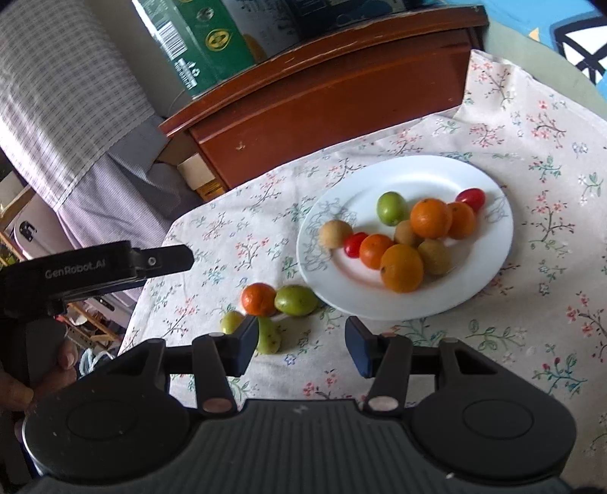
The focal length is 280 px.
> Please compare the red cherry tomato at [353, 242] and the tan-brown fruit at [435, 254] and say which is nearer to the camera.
the tan-brown fruit
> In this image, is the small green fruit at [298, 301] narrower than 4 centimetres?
yes
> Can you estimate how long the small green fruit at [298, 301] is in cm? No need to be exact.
4 centimetres
